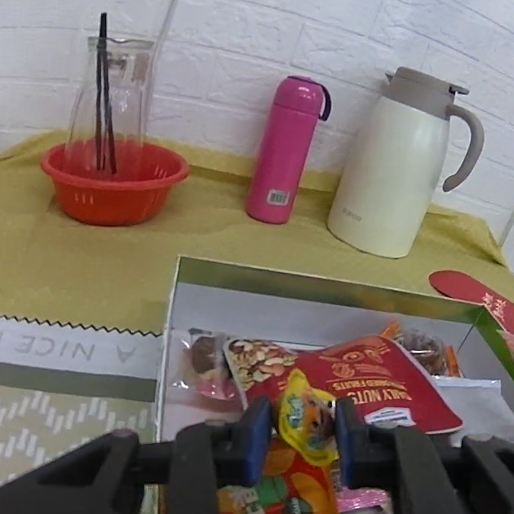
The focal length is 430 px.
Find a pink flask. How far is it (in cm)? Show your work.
Pixel: (286, 149)
Opposite edges: (260, 142), (307, 157)
Apparent span = sqrt((307 - 260)^2 + (157 - 142)^2) = 49 px
Actual span: about 6.4 cm
Distance = focal length * actual span / apparent span = 430 * 6.4 / 49 = 56.2 cm
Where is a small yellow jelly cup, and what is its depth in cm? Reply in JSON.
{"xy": [306, 417], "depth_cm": 15.2}
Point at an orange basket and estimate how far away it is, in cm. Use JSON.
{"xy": [113, 184], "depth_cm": 38.9}
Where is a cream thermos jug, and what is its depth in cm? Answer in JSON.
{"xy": [399, 166], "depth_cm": 53.5}
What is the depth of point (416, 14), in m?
0.516
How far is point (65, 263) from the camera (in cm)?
35.6
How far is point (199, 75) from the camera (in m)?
0.510
